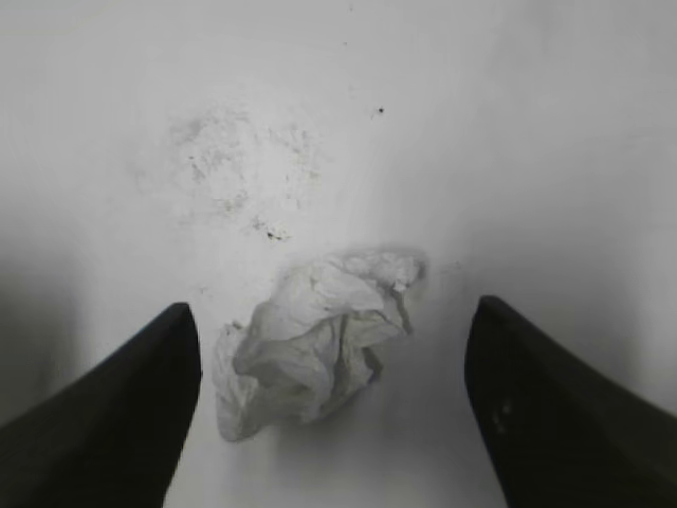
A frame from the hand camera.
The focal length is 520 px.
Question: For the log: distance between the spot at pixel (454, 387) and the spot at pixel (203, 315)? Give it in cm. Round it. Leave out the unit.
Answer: 9

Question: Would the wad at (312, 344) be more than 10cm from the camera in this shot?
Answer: Yep.

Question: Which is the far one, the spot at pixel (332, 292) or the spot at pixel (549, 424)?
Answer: spot at pixel (332, 292)

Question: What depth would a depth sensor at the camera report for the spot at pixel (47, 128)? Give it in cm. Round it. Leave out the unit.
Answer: 19

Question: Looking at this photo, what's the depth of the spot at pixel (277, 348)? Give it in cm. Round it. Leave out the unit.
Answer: 16

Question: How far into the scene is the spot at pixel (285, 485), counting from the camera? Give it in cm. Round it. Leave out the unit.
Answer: 18

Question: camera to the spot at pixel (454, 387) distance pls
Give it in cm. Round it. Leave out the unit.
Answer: 18

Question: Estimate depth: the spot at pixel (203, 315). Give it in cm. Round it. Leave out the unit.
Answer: 18

